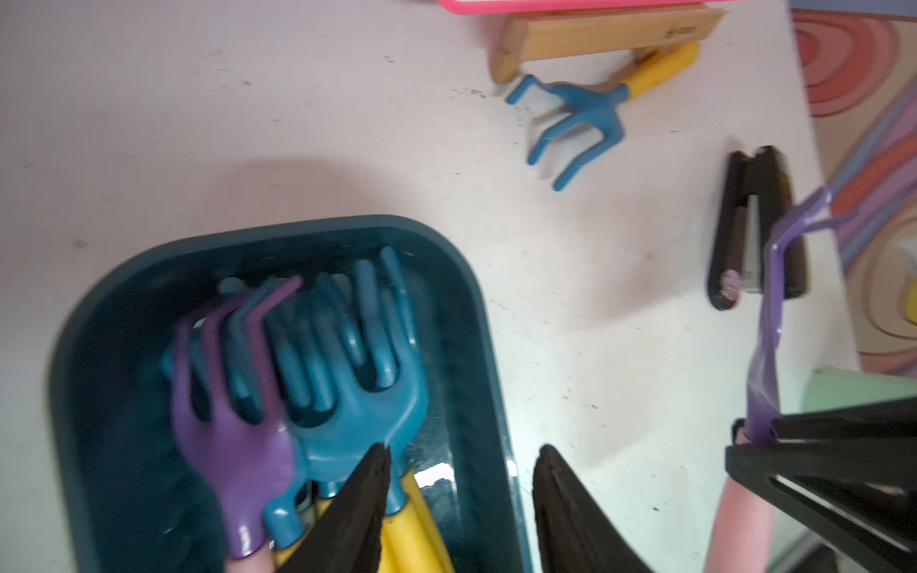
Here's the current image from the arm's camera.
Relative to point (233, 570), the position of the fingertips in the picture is higher.
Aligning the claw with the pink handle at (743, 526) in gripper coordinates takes 0.17 meters right and 0.12 meters down.
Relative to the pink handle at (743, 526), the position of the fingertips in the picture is higher.
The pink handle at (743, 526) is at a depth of 0.19 meters.
